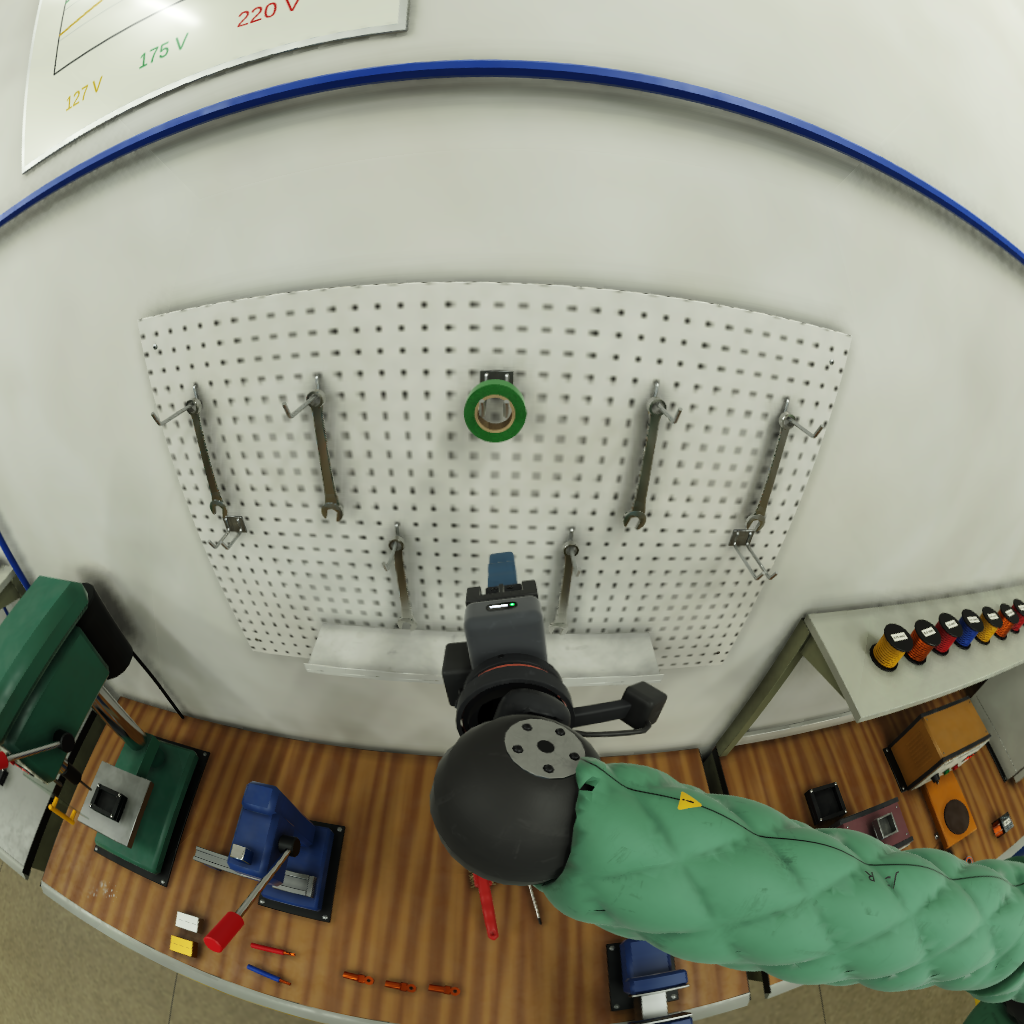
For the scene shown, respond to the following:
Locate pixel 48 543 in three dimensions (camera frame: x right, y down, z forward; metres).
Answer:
(-1.023, 0.069, 0.652)

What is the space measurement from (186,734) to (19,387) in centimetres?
96.4

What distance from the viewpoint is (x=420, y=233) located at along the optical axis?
41.3 cm

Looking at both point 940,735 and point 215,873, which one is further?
point 940,735

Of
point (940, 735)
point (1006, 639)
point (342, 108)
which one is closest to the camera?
point (342, 108)

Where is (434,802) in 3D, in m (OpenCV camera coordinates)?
(-0.036, 0.134, 0.182)

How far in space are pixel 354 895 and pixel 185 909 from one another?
0.422m

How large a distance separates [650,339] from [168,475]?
694 millimetres

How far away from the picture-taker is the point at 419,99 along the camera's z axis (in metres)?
0.327

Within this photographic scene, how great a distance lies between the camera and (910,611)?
721mm

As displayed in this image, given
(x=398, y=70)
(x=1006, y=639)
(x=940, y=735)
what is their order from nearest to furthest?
(x=398, y=70) → (x=1006, y=639) → (x=940, y=735)

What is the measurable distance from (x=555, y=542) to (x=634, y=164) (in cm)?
47.0

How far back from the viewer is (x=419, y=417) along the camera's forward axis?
1.675 ft

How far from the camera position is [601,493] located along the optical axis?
57.0 centimetres

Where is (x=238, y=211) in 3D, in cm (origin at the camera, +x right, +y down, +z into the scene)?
(-30.7, -33.7, 37.8)

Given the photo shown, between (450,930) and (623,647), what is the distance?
0.699 metres

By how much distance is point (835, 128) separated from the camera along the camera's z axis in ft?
1.011

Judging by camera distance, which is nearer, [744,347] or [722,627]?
[744,347]

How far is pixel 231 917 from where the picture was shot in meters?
0.358

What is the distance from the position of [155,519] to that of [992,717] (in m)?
2.364

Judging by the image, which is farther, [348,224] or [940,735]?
[940,735]

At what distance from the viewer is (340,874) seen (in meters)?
0.734

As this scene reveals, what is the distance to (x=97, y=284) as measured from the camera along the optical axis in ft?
1.294
